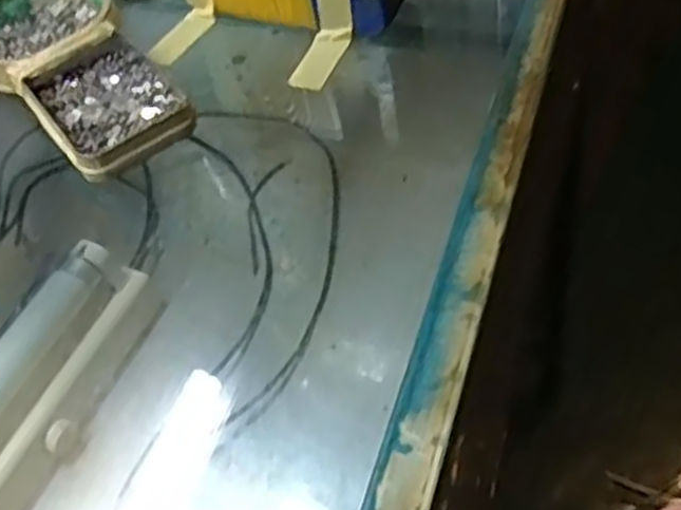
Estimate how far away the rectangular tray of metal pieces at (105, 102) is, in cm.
42.2
